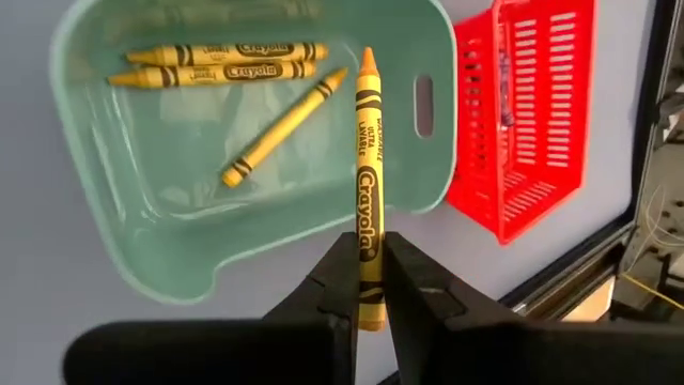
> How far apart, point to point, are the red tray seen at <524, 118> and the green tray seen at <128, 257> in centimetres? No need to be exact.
Best guess: 30 cm.
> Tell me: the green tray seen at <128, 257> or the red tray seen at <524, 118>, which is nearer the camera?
the green tray
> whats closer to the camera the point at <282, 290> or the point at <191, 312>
Pretty sure it's the point at <191, 312>.
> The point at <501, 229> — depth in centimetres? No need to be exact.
23 cm or so.
